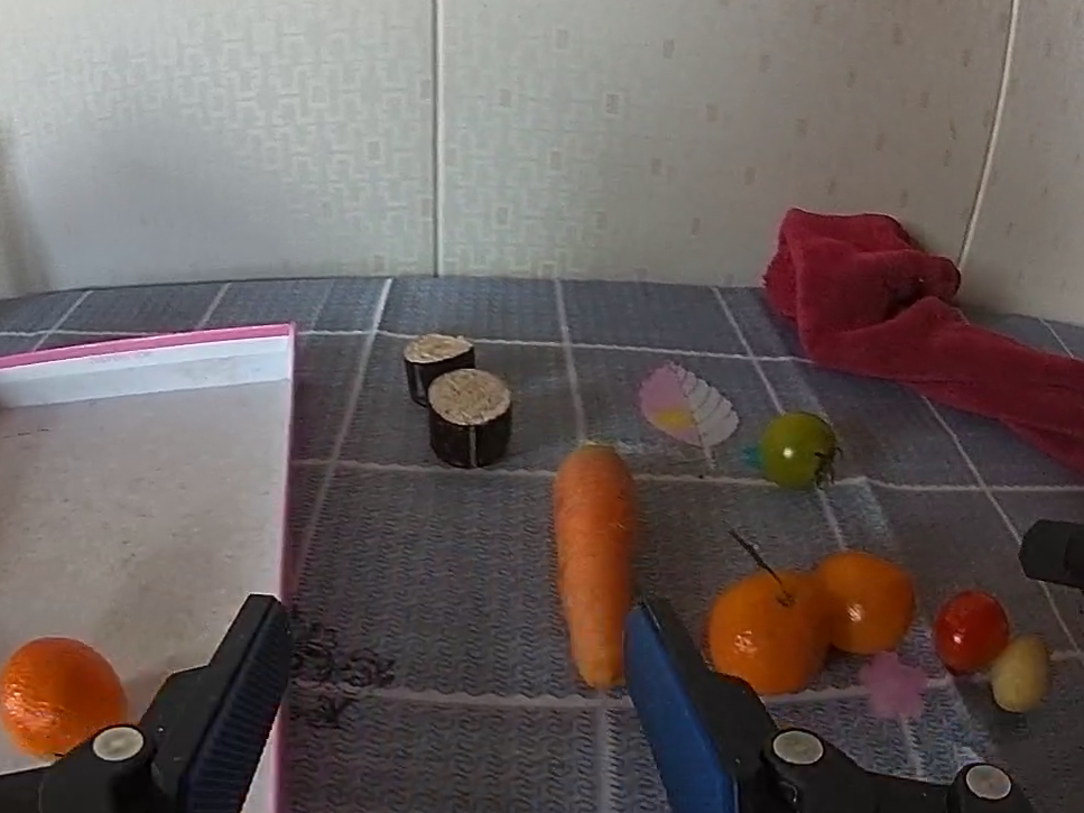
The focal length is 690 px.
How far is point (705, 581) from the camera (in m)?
0.231
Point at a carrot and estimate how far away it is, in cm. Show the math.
Location: (594, 492)
Edges: (557, 566), (631, 566)
Size in pixels = 631 - 557 = 74 px
Actual size: about 2.4 cm
Distance = focal length * actual size / size in pixels = 690 * 2.4 / 74 = 22.4 cm
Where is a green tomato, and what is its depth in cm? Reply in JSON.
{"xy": [799, 446], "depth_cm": 25.3}
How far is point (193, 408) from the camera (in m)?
0.310
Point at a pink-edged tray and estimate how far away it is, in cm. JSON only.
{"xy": [102, 492], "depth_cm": 26.3}
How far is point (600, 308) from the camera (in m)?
0.391
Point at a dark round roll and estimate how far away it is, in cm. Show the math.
Location: (470, 406)
Edges: (470, 369), (470, 468)
Size in pixels = 468 - 369 = 99 px
Actual size: about 4.1 cm
Distance = focal length * actual size / size in pixels = 690 * 4.1 / 99 = 28.6 cm
